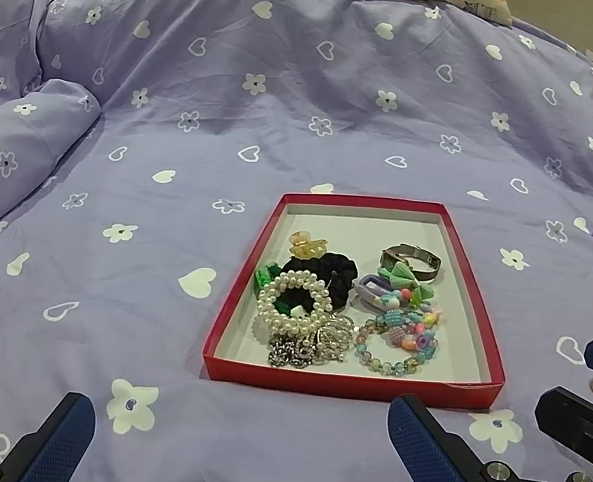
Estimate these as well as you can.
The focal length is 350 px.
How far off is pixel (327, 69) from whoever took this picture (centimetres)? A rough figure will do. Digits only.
59
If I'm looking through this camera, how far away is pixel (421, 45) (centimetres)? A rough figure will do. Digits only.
60
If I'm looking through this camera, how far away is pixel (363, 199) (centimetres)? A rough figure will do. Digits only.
46
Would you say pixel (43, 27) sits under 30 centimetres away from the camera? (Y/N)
N
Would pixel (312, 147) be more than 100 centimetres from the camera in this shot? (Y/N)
N
